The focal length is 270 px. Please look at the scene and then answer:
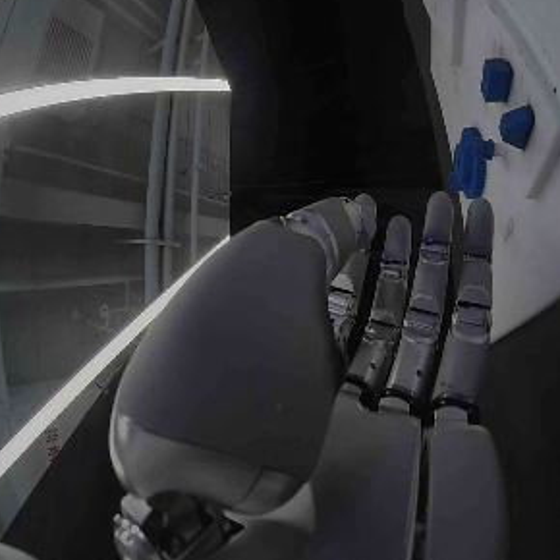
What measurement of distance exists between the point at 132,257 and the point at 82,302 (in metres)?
0.587

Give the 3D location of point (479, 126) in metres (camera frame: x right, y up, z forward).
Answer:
(0.182, 0.105, 0.176)

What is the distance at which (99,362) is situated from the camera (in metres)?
1.260

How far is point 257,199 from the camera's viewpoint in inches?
59.75

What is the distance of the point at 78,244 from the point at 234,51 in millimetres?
1780

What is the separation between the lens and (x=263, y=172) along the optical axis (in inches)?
57.53

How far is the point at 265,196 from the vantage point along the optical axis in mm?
1487

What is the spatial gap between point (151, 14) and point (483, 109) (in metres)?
3.112

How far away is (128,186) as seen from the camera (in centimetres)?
212.9

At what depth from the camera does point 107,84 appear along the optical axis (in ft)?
3.945

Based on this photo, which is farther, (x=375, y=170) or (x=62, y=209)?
(x=62, y=209)

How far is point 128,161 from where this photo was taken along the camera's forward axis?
209.7cm

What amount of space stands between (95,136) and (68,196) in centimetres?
55.0

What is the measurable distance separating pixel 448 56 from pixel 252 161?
4.573 feet

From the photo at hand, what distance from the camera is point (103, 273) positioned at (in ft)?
6.646

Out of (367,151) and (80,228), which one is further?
(80,228)

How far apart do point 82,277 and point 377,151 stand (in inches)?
91.89

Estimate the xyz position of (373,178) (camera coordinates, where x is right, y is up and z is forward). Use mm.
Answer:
(455, 386, 1172)

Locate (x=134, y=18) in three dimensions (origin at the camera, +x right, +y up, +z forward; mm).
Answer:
(-1561, 2139, 1899)

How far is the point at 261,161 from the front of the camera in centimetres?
145.1

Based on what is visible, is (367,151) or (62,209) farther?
(62,209)
